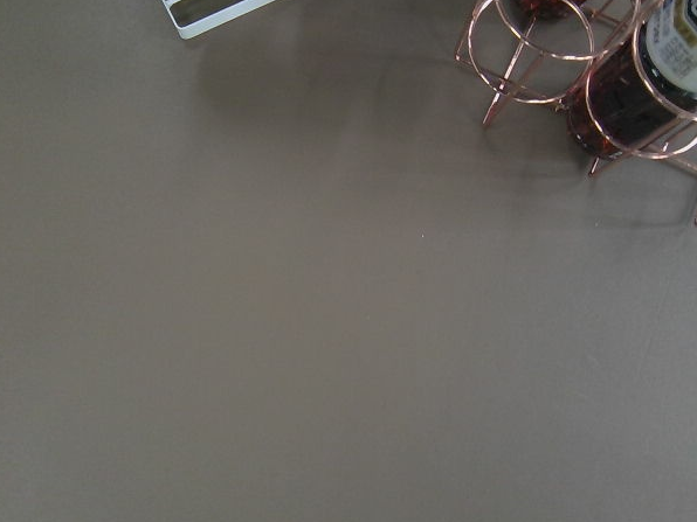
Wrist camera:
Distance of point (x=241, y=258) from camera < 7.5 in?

No.

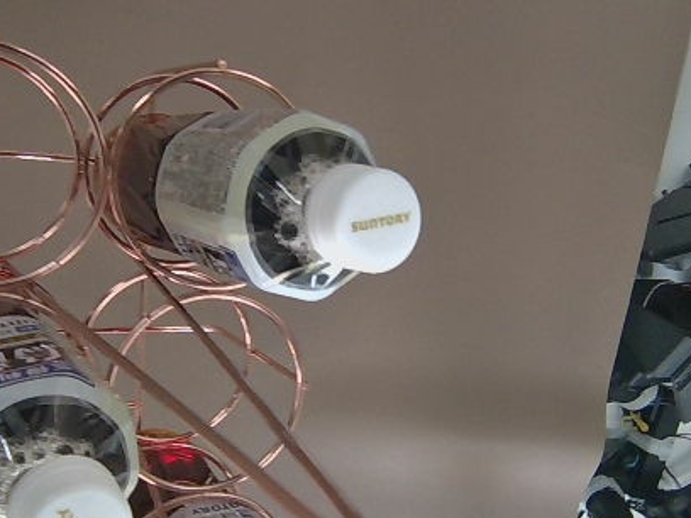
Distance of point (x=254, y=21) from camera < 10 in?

No.

